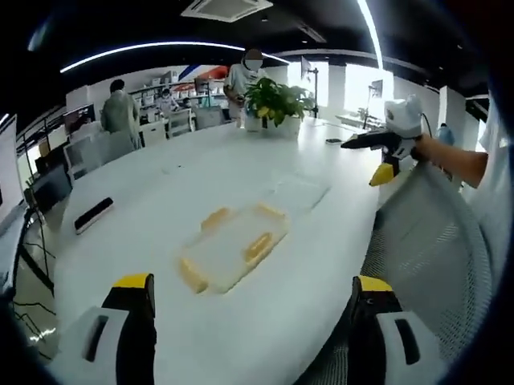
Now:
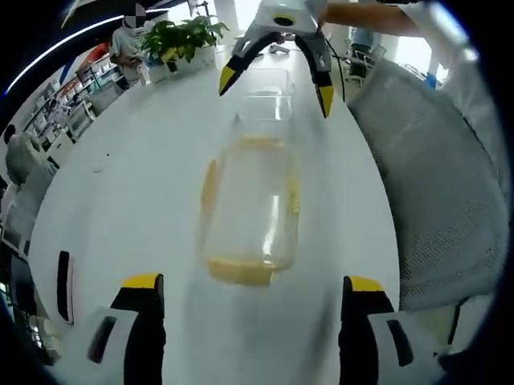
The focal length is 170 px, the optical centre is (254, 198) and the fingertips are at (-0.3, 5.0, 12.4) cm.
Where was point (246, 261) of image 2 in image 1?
[200, 274]
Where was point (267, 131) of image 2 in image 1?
[285, 209]
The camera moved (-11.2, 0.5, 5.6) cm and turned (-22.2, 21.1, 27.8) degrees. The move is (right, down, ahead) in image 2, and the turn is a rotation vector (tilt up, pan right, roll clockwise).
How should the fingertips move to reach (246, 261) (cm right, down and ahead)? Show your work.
In image 1: (200, 274)
Lens distortion: noticeable, but triangulation still works here
With the camera's turn undone = (200, 274) rotated by (22.2, -21.1, -27.8) degrees = (164, 243)
Parallax in x = 164 − 246 = -82 px
Pixels from centre = 164 − 254 = -90 px
Depth = (focal length × move right − pixels from centre × move ahead) ÷ parallax = (170 × (-11.2) − (-90) × 5.6) ÷ (-82) = (-1904 − (-504)) ÷ (-82) = -1400 ÷ (-82) = 17.1 cm
Right of the camera ≈ -0.8 cm
Down from the camera ≈ 6.7 cm
From the fingertips = (right, down, depth) − fingertips = (-0.8, 6.7, 17.1) − (-0.3, 5.0, 12.4) = (-0.5, 1.7, 4.7) cm
Between the fingers? no
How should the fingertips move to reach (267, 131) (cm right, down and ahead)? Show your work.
In image 1: (285, 209)
Lens distortion: small
With the camera's turn undone = (285, 209) rotated by (22.2, -21.1, -27.8) degrees = (208, 142)
Parallax in x = 208 − 267 = -59 px
Pixels from centre = 208 − 254 = -46 px
Depth = (focal length × move right − pixels from centre × move ahead) ÷ parallax = (170 × (-11.2) − (-46) × 5.6) ÷ (-59) = (-1904 − (-257.6)) ÷ (-59) = -1646.4 ÷ (-59) = 27.9 cm
Right of the camera ≈ 2.3 cm
Down from the camera ≈ -11.6 cm
From the fingertips = (right, down, depth) − fingertips = (2.3, -11.6, 27.9) − (-0.3, 5.0, 12.4) = (2.6, -16.6, 15.5) cm
Between the fingers? no
